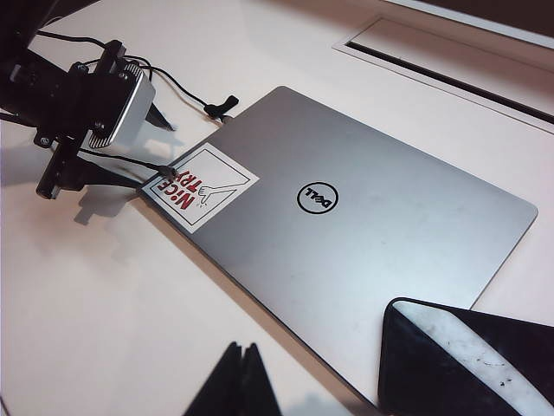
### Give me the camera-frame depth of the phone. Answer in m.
0.27

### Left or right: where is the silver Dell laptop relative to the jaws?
right

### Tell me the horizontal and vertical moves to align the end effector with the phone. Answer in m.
0.12 right and 0.15 down

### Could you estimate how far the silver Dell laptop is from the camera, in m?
0.37

